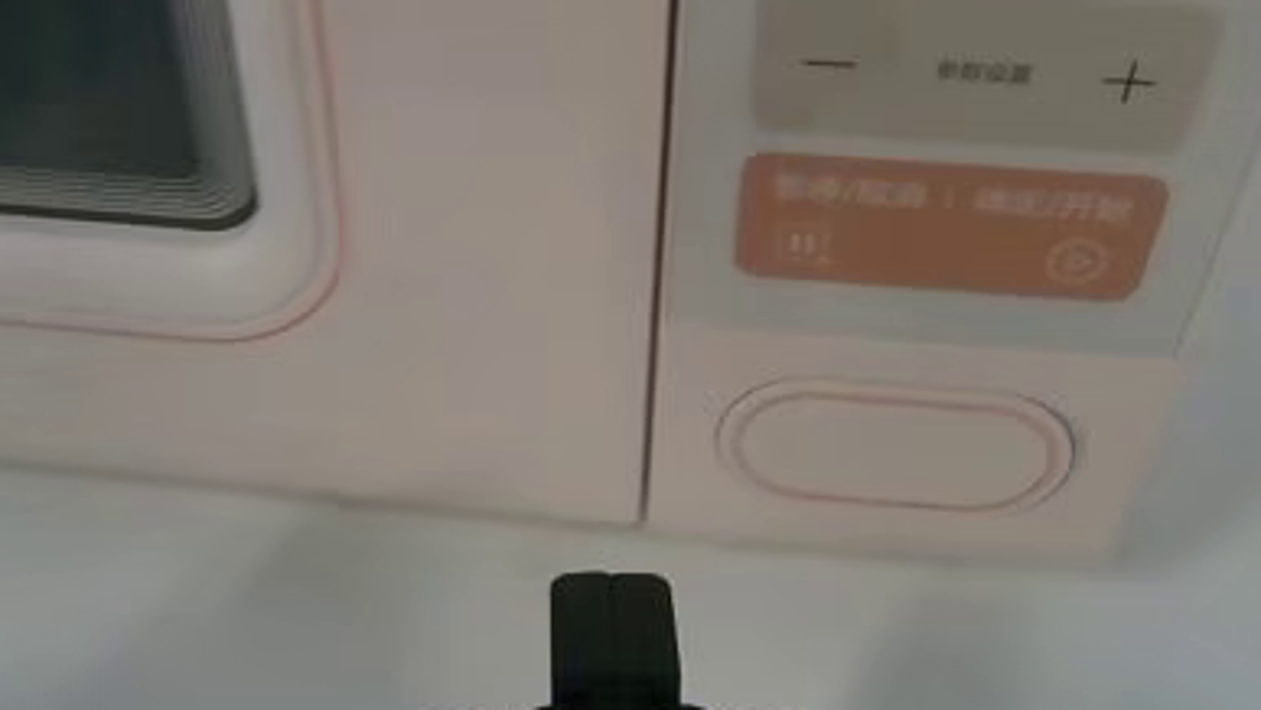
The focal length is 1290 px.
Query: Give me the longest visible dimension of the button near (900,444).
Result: Estimated 57 millimeters.
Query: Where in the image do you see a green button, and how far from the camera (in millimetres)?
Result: I can't find the green button in this picture.
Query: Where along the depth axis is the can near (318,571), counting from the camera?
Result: I don't see the can anywhere in the frame.
